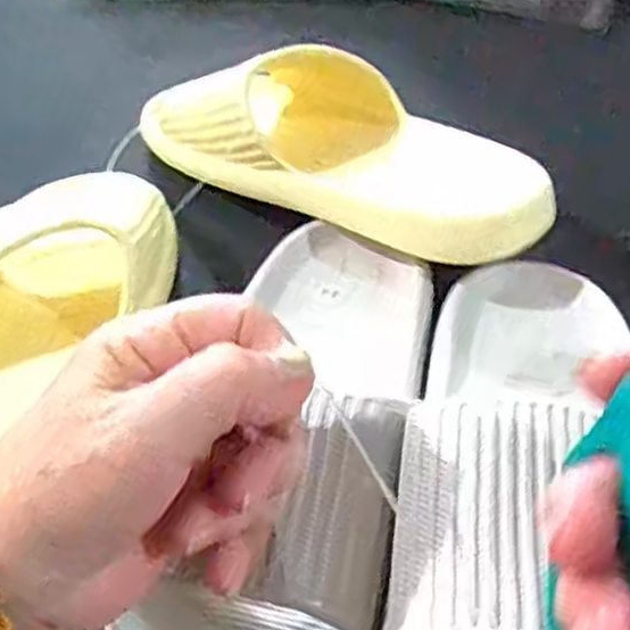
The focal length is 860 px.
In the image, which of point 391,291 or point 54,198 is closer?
point 391,291

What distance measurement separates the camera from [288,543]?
0.276m

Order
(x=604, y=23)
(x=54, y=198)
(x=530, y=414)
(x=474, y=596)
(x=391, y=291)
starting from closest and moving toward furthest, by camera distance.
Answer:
(x=474, y=596) → (x=530, y=414) → (x=391, y=291) → (x=54, y=198) → (x=604, y=23)

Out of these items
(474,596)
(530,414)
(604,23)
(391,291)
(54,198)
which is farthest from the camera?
(604,23)

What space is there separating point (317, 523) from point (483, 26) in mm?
460

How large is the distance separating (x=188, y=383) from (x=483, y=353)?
0.182 m

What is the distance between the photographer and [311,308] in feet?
1.291

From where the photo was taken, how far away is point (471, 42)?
639mm

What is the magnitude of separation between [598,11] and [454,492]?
18.55 inches

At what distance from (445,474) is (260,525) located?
0.059 m

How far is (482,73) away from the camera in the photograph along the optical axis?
25.40 inches

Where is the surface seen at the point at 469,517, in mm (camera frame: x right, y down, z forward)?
(46, 60, 254)

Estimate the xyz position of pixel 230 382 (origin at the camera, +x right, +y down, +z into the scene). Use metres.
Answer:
(-0.022, 0.018, 0.225)

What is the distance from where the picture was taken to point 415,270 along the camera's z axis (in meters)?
0.414

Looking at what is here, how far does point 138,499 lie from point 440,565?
0.295ft

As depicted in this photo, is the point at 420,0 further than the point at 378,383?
Yes

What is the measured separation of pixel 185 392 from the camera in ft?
0.720

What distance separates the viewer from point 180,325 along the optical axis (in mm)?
246

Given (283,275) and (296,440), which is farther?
(283,275)

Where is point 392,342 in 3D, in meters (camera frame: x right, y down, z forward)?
(0.034, 0.012, 0.375)

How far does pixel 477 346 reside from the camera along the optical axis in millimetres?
371

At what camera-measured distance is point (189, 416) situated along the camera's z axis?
8.64 inches
